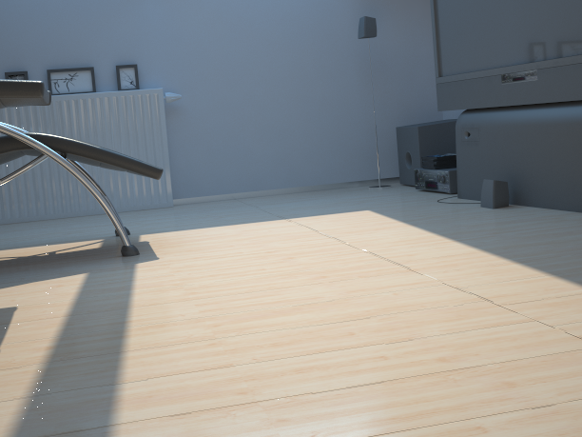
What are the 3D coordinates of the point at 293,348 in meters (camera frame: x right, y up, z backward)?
(0.01, -0.29, -1.89)

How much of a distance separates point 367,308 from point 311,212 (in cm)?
242

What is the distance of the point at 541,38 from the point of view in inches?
155

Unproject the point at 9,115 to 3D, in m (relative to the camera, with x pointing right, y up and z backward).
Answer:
(-1.80, 0.66, -5.37)

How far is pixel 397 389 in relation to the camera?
5.10ft

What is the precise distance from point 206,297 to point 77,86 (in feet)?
11.1

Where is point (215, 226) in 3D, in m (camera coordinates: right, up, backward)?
(-0.39, -0.04, -4.37)

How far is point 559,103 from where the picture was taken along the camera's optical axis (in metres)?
3.89

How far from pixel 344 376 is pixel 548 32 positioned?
2.73 m

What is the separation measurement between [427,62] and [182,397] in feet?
16.1

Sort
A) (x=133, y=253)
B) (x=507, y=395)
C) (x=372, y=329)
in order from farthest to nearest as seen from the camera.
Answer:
1. (x=133, y=253)
2. (x=372, y=329)
3. (x=507, y=395)

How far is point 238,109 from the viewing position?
19.2 feet

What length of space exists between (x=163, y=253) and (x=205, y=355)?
1678 millimetres

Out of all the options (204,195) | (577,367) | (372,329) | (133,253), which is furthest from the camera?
(204,195)

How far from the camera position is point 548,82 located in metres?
3.90

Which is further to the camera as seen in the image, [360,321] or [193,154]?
[193,154]

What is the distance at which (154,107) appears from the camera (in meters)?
5.58

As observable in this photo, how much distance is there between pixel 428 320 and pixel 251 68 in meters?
4.05

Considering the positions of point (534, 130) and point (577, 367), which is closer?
point (577, 367)

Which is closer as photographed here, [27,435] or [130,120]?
[27,435]

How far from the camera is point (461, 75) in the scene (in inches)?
182

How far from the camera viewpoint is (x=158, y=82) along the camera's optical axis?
5695mm

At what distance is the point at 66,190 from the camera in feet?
18.0
